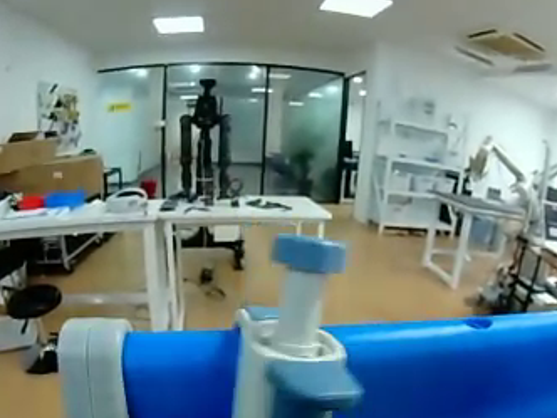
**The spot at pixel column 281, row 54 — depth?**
17.8 feet.

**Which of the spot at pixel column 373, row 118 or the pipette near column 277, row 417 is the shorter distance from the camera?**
The pipette near column 277, row 417.

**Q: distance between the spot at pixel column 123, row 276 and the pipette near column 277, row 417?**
9.6 feet.

